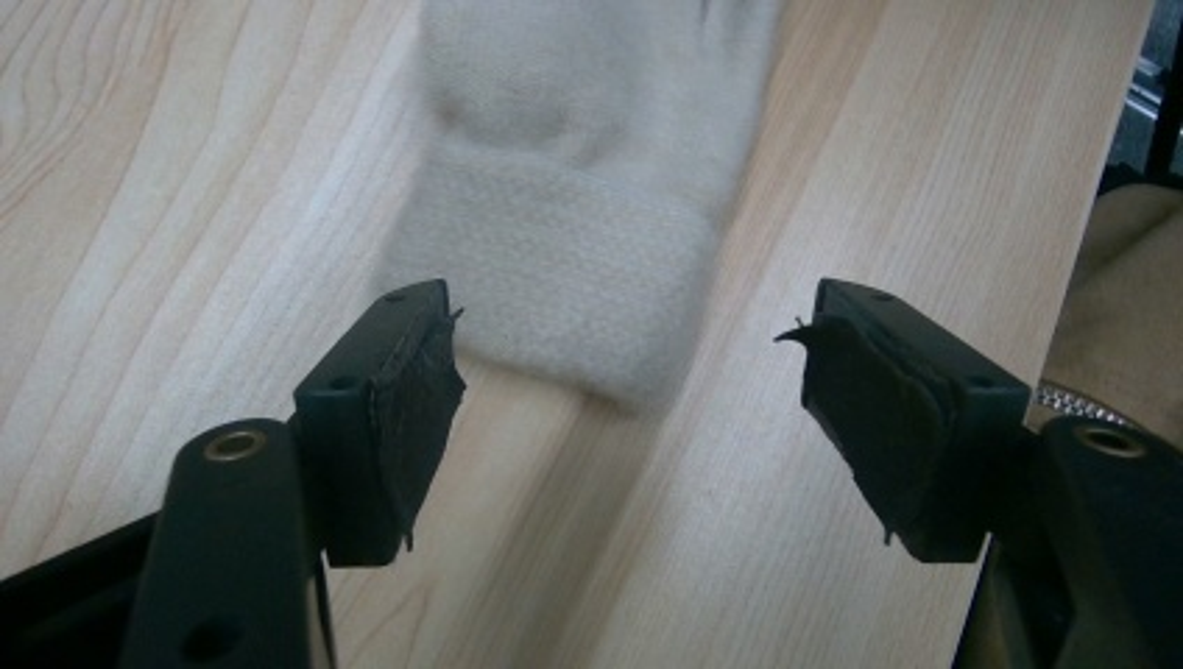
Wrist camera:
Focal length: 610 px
More than 1 inch wide: is that true of the ribbed cuff @ <567, 266>? Format: JSON
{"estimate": true}
Longest visible extent of the ribbed cuff @ <567, 266> in inches? Round it. Format: JSON
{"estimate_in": 3}
